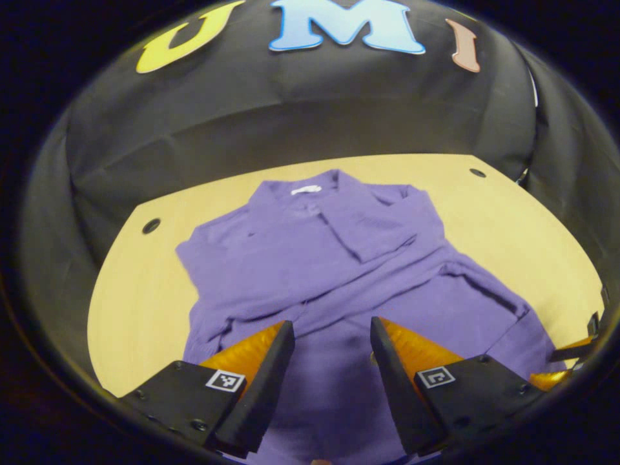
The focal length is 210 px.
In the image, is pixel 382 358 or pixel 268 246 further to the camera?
pixel 268 246

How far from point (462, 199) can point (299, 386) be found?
462mm

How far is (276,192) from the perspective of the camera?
385 millimetres

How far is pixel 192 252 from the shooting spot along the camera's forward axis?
25.8cm

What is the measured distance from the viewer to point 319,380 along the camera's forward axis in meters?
0.138

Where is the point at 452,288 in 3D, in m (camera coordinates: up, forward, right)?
(-0.076, 0.192, 0.168)

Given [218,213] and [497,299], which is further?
[218,213]

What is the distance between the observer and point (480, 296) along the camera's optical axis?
0.562 feet

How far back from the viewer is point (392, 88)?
1.217 feet

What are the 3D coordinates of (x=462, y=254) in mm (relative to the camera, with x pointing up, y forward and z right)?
(-32, 211, 196)

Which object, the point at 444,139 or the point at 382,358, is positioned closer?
the point at 382,358

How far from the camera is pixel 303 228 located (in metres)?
0.291

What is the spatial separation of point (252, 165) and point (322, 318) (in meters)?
0.471

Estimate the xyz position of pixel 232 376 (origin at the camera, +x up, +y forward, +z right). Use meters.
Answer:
(-0.071, 0.064, -0.036)

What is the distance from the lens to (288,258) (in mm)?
242

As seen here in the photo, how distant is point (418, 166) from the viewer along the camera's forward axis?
18.19 inches

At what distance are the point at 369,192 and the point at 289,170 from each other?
247 millimetres

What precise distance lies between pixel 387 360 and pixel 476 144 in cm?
82.9

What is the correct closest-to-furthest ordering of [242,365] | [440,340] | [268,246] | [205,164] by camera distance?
[242,365] < [440,340] < [268,246] < [205,164]

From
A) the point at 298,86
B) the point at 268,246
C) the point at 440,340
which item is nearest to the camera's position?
the point at 440,340

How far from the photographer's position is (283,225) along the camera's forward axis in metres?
0.309

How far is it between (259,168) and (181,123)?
281 mm

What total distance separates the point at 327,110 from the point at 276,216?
333 millimetres
